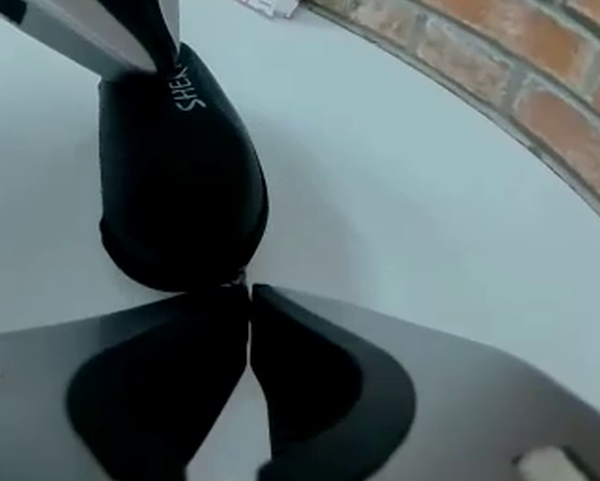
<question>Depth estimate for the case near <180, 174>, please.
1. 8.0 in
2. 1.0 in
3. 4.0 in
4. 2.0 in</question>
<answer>3</answer>
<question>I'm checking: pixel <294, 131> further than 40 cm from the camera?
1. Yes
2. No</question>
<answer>2</answer>
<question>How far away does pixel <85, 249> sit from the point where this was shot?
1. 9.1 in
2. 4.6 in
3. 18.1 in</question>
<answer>2</answer>
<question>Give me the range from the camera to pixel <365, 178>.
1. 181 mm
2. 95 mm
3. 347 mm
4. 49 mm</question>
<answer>1</answer>
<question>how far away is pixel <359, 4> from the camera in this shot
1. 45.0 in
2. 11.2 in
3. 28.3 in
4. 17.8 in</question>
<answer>2</answer>
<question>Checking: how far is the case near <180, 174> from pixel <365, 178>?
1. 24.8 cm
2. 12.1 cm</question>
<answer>2</answer>
